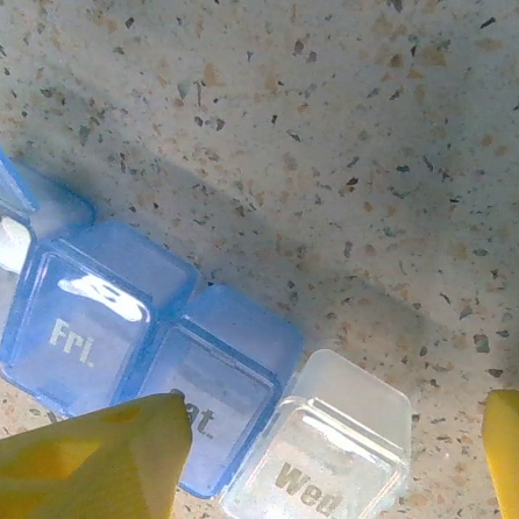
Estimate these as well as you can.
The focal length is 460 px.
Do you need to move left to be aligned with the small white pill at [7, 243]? Yes.
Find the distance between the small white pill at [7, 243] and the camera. 4.2 inches.
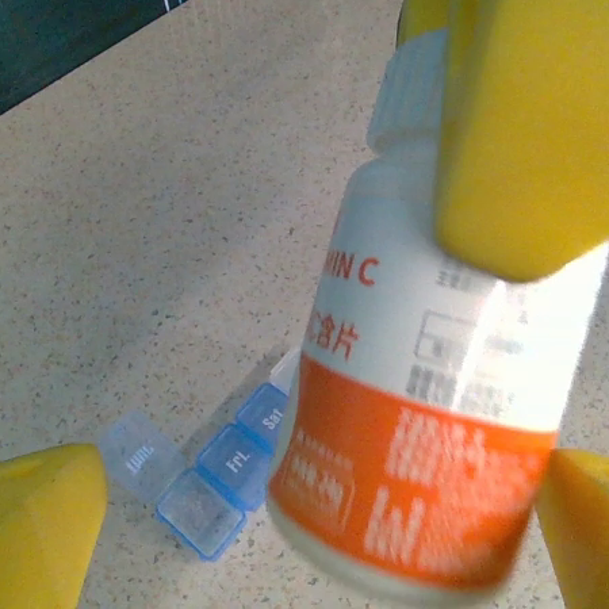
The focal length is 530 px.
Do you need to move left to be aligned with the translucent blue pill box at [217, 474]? Yes.
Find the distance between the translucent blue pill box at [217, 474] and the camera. 10.1 inches.
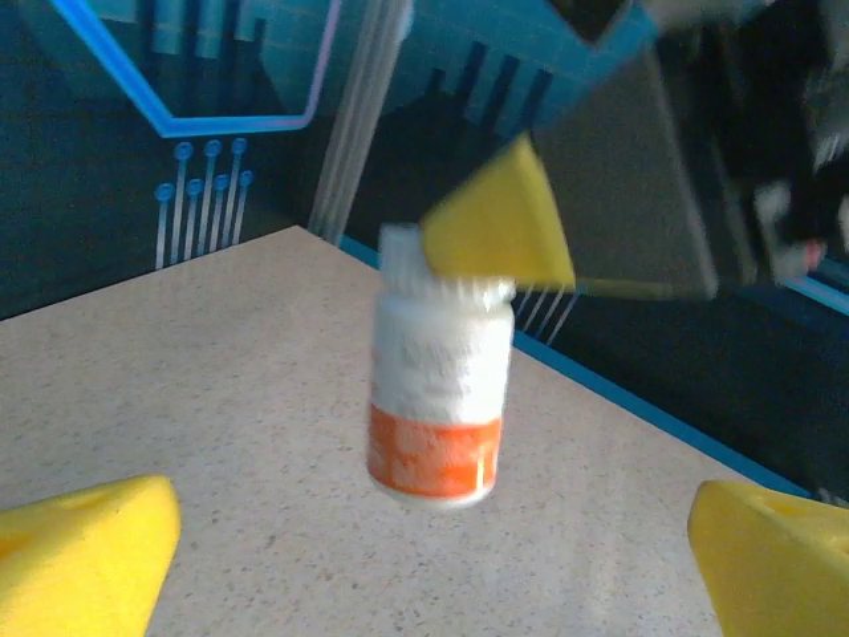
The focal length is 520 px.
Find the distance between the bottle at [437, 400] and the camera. 5.7 inches.
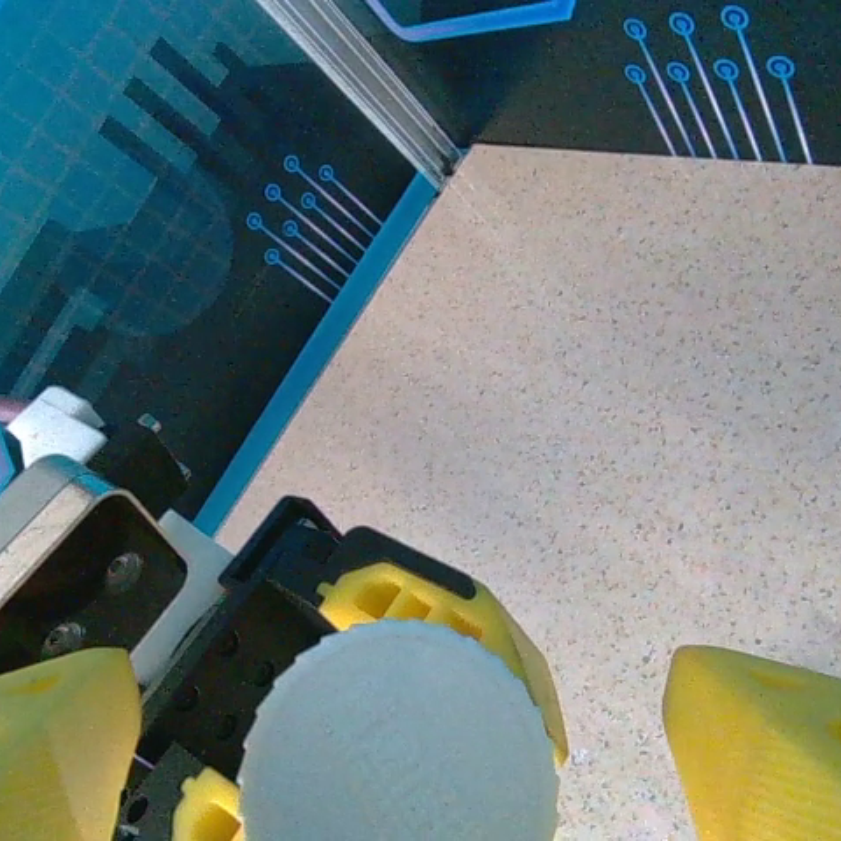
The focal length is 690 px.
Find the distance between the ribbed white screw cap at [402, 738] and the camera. 3.4 inches.
